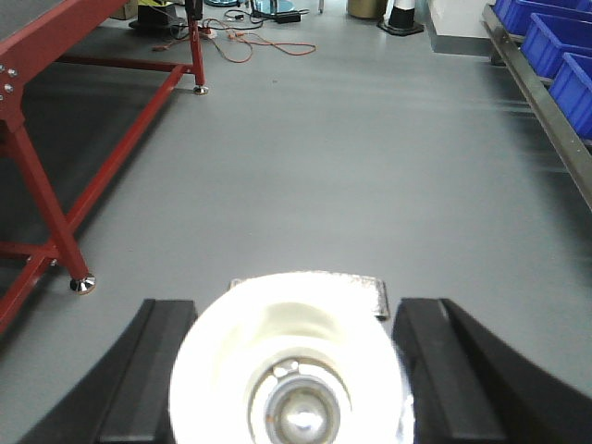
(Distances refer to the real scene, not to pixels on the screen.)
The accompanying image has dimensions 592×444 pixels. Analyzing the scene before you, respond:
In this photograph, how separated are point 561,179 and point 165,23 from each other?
7.583ft

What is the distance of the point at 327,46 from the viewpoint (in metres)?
2.802

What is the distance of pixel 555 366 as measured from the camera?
131.5 cm

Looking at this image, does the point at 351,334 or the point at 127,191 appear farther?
the point at 127,191

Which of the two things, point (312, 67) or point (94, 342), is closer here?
point (94, 342)

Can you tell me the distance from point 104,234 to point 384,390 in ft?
5.601

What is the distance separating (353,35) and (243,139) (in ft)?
4.246

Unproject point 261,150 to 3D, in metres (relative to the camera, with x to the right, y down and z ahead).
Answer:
(-0.154, -0.250, 2.025)

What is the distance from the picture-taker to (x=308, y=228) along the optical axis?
1695mm

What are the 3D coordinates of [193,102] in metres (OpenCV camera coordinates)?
(-0.513, -0.525, 2.303)

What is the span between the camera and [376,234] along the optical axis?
1678 millimetres

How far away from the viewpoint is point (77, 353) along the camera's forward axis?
132.3 cm

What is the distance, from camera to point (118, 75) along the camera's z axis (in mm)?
2476

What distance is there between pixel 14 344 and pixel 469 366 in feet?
5.085

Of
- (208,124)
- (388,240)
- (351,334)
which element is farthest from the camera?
(208,124)

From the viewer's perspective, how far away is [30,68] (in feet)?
3.706

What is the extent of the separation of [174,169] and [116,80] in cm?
84.8

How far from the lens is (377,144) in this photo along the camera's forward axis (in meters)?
2.081

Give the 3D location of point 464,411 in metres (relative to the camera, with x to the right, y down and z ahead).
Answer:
(0.033, 0.040, 0.089)

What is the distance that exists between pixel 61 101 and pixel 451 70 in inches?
81.86

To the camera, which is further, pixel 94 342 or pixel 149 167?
pixel 149 167

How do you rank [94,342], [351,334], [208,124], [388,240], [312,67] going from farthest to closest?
[312,67]
[208,124]
[388,240]
[94,342]
[351,334]

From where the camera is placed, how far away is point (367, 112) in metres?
2.276
